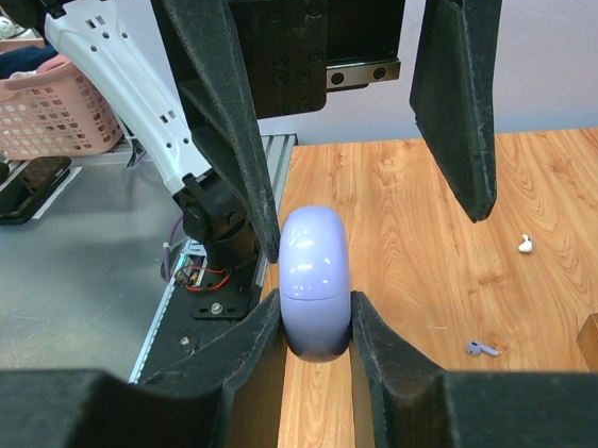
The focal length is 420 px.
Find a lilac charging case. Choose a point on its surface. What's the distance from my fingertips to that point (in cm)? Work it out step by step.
Where the fingertips would meet: pixel (319, 300), depth ≈ 14.9 cm
Lilac charging case: pixel (313, 248), depth ≈ 11.7 cm
Ahead = object depth - fingertip depth = 11.7 - 14.9 = -3.2 cm
Right of the fingertips ≈ 0.0 cm
Down from the fingertips ≈ -1.9 cm
Total distance = √(ahead² + right² + down²) = √((-3.2)² + 0.0² + (-1.9)²) = 3.7 cm
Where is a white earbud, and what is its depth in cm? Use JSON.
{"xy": [474, 347], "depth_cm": 43.3}
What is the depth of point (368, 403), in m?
0.068
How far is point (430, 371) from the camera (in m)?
0.079
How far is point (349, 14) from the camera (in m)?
0.168
